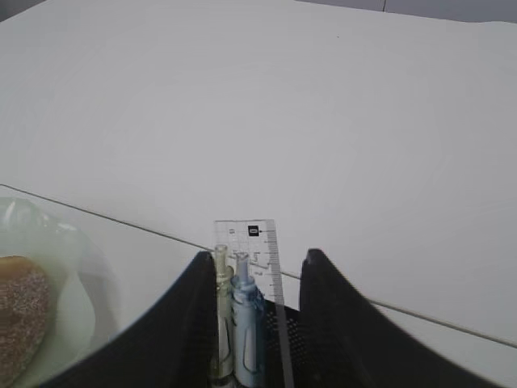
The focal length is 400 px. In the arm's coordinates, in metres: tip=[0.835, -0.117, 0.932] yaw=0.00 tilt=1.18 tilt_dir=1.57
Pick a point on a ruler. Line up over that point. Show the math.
Ruler: at (250, 236)
Spot straight below the gripper: (255, 349)
Offset right in the picture ≈ -0.002 m
Offset up in the picture ≈ 0.036 m
Picture right, in the arm's axes = (cos(yaw), sin(yaw)) = (cos(0.00), sin(0.00)) = (1.000, 0.000)
Picture up, in the arm's axes = (-sin(yaw), cos(yaw)) = (0.000, 1.000)
Move = offset right × picture right + offset up × picture up = -0.002 × (1.000, 0.000) + 0.036 × (0.000, 1.000) = (-0.002, 0.036) m
Target = tip + move = (0.835, -0.117) + (-0.002, 0.036) = (0.833, -0.081) m
Length of the move = √((-0.002)² + 0.036²) = 0.036 m
Lined up before moving (within 0.02 m)? 0.036 ≥ 0.02, so no
